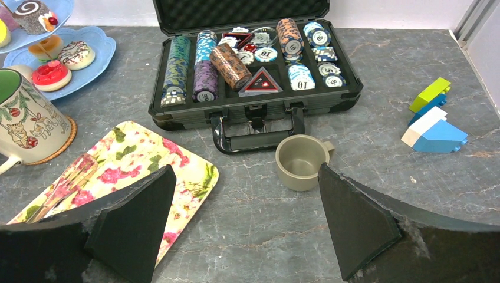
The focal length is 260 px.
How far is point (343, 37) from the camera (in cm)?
54.8
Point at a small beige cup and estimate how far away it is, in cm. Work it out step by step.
Position in the image: (302, 152)
Edges: (289, 187), (310, 136)
Apparent size = sqrt((310 - 289)^2 + (187 - 136)^2) = 55 px
Actual size: about 7.3 cm
Depth = focal length * actual size / apparent size = 260 * 7.3 / 55 = 34.5 cm
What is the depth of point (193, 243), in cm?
32.1
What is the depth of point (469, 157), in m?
0.358
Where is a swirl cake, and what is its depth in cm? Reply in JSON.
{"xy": [33, 16], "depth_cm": 44.0}
